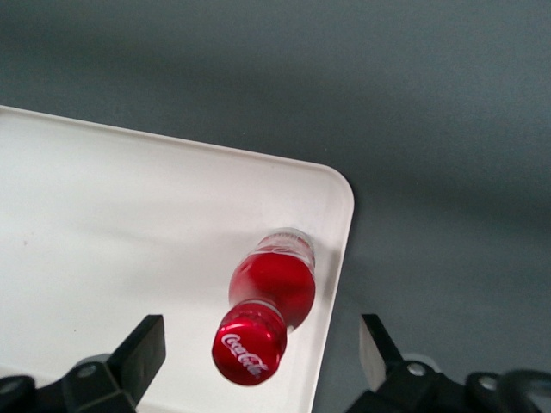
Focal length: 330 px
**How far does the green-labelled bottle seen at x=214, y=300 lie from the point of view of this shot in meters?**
I can't tell, because I don't see any green-labelled bottle.

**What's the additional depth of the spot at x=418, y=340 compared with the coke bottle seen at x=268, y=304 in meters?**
~0.163 m.

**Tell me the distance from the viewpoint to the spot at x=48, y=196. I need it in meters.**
~0.326 m.

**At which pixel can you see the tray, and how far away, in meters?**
x=103, y=215, 0.322 m

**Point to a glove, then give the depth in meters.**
I can't tell, because I don't see any glove.

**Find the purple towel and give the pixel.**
I don't see the purple towel anywhere in the frame.

